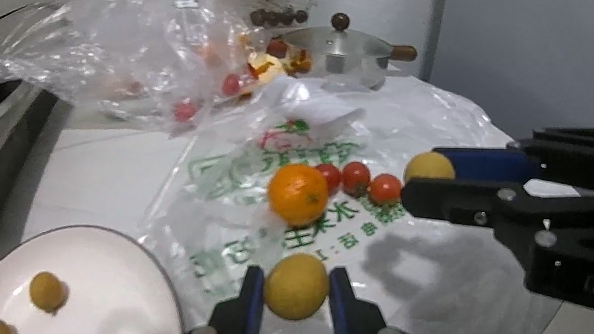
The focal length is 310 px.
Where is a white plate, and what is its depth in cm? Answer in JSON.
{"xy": [117, 278], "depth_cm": 17.5}
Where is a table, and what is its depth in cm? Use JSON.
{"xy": [103, 170], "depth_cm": 27.9}
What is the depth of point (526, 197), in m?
0.086
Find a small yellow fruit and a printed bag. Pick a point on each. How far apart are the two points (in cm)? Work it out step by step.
Small yellow fruit: pixel (296, 294), depth ≈ 10.9 cm
Printed bag: pixel (244, 175), depth ≈ 27.0 cm
Gap across the image ≈ 7.0 cm
Depth gap = 27.0 - 10.9 = 16.1 cm
Total distance = √(gap across the image² + depth gap²) = √(7.0² + 16.1²) = 17.6 cm
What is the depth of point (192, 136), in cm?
32.7
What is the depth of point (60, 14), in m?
0.296
